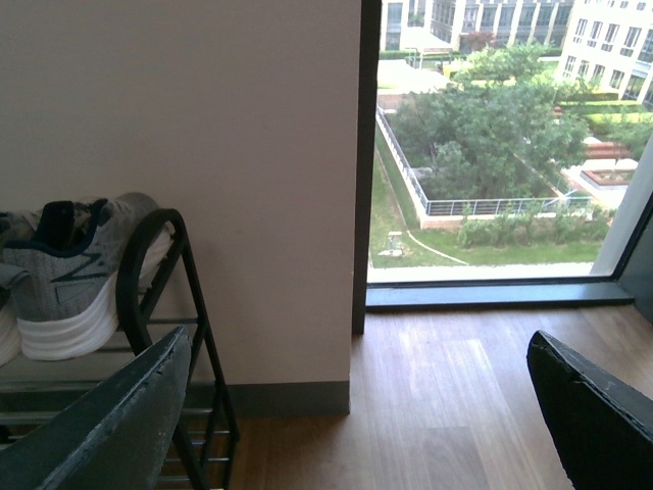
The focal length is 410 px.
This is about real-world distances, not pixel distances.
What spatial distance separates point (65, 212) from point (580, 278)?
1317 millimetres

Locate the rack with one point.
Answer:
[152, 276]

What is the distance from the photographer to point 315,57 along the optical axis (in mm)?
465

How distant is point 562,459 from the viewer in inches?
3.45

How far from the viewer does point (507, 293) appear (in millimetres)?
1179

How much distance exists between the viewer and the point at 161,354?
8.5 centimetres

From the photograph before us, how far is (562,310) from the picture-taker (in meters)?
1.153

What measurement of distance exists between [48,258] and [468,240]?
3.287 feet

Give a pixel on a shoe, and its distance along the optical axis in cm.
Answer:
(65, 276), 34.5 cm

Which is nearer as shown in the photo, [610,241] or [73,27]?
[73,27]

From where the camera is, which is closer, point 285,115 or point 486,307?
point 285,115

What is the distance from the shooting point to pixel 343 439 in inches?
32.92

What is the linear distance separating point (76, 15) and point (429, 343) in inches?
37.64

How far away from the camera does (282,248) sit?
0.608 m

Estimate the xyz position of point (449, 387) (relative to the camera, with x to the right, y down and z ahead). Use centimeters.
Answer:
(28.4, 31.9, 93.8)

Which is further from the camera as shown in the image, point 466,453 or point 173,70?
point 466,453

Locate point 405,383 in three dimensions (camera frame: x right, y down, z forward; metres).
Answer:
(0.184, 0.313, 0.951)

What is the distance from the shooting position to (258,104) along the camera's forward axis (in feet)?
1.609

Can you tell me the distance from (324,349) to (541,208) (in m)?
0.722
